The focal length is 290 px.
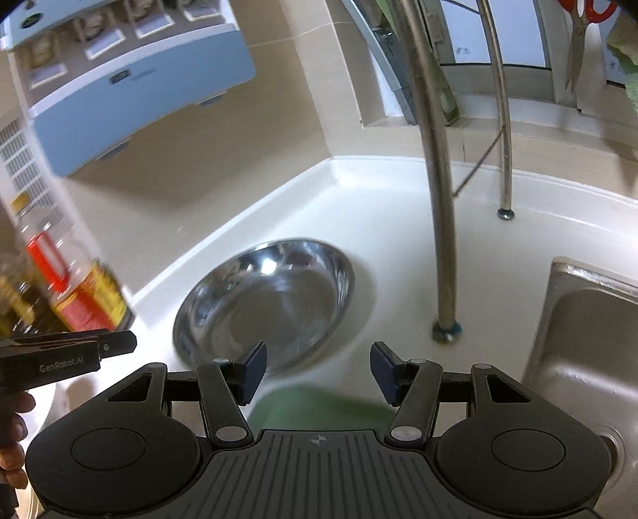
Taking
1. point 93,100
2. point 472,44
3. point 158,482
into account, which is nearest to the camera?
point 158,482

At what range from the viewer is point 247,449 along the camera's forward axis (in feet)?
0.172

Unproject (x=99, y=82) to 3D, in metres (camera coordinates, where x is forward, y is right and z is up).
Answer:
(0.226, -0.238, 0.221)

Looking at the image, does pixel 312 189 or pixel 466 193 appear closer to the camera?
pixel 466 193

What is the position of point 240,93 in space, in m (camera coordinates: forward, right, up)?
(0.430, -0.116, 0.309)

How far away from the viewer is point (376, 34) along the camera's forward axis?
0.374m

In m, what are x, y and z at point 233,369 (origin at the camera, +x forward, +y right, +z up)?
(0.098, -0.026, -0.031)

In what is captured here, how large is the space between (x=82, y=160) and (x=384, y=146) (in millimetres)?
482

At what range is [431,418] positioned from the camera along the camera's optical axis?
0.204 ft

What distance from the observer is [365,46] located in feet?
1.479

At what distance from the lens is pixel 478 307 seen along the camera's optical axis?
0.927ft

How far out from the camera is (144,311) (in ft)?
1.340

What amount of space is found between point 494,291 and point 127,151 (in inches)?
19.57

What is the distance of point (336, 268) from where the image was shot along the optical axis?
0.326m

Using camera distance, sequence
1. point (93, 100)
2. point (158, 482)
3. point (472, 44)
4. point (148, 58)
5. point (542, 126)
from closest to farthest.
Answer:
point (158, 482)
point (93, 100)
point (148, 58)
point (542, 126)
point (472, 44)

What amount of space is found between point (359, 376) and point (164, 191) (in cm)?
36.5

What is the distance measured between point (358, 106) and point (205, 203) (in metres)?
0.324

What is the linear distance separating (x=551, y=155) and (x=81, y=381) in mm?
807

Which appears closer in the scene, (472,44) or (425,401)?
(425,401)

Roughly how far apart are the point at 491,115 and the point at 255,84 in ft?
1.350

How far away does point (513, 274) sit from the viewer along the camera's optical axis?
0.297m

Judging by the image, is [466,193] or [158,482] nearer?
[158,482]

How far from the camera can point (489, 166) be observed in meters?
0.387
